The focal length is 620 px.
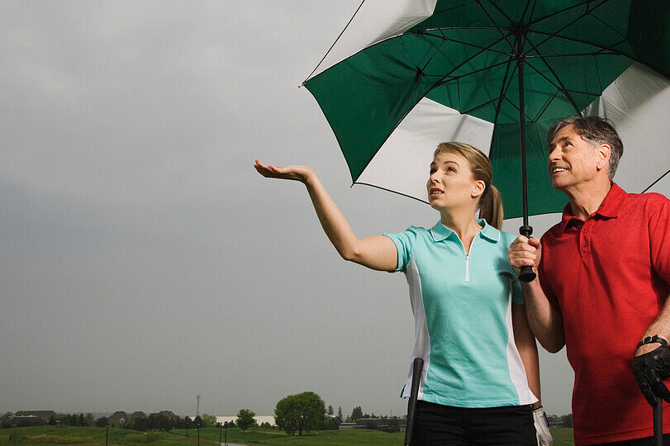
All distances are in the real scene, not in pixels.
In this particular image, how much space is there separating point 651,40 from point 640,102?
300 mm

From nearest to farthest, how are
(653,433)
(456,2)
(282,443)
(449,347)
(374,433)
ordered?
(653,433)
(449,347)
(456,2)
(282,443)
(374,433)

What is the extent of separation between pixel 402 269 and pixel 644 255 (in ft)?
2.52

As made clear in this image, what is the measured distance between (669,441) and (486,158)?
114 centimetres

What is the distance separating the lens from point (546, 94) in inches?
118

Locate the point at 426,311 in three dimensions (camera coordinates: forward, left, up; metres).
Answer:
(2.02, -0.30, -0.29)

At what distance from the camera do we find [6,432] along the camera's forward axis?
36.8 metres

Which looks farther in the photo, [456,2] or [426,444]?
[456,2]

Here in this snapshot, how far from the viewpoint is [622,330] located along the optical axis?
1745 mm

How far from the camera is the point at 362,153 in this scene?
9.43 feet

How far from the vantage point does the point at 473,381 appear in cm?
188

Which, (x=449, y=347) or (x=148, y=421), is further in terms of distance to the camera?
(x=148, y=421)

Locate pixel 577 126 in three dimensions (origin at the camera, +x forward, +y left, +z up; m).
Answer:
(2.08, -0.83, 0.33)

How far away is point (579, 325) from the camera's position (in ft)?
6.02

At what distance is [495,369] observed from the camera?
1.90 m

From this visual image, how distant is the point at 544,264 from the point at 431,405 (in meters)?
0.60

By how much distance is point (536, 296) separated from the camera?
1.95 metres

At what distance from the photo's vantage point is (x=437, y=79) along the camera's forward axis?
9.73 ft

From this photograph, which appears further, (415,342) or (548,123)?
(548,123)

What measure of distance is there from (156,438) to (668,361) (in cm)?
4605

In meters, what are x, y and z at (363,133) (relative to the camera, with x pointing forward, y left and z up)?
(2.85, -0.13, 0.41)

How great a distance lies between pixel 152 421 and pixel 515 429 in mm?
49942

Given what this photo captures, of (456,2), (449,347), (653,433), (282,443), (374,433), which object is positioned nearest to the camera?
(653,433)
